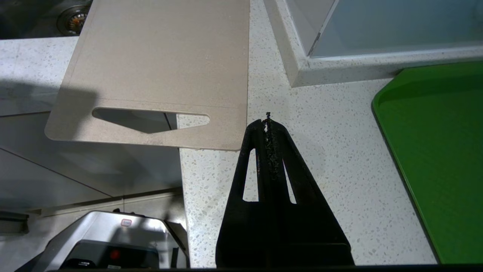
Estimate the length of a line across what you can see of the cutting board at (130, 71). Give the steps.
Actual size ~ 25.0 cm
Edges: (67, 69), (247, 75)
Size in pixels = sqrt((247 - 67)**2 + (75 - 69)**2) = 180 px
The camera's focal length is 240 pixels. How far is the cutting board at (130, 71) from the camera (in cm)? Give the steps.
Depth = focal length * actual size / size in pixels = 240 * 25.0 / 180 = 33.3 cm
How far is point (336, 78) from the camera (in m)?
0.356
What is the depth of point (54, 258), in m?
0.769
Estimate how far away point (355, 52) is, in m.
0.334
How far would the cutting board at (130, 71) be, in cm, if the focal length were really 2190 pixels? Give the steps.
Depth = focal length * actual size / size in pixels = 2190 * 25.0 / 180 = 304.2 cm
